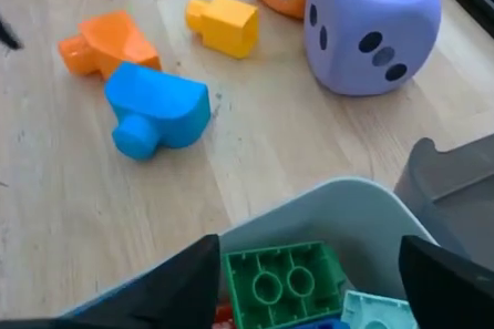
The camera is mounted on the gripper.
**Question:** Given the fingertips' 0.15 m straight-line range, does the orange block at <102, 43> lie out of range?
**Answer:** yes

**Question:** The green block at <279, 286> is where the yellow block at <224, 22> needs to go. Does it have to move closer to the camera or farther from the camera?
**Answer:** closer

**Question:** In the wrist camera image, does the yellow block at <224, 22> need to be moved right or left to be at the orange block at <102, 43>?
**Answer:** left

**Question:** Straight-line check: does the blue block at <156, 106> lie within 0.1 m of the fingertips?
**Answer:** no

